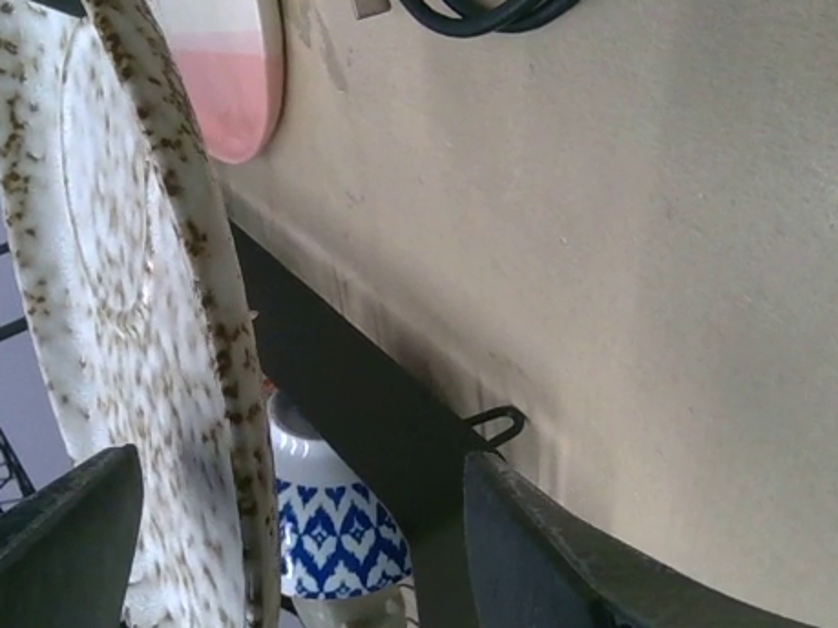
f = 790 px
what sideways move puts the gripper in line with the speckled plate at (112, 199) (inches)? left 1.6
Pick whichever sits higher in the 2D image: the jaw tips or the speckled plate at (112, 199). the speckled plate at (112, 199)
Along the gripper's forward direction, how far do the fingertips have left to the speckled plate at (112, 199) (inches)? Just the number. 1.9
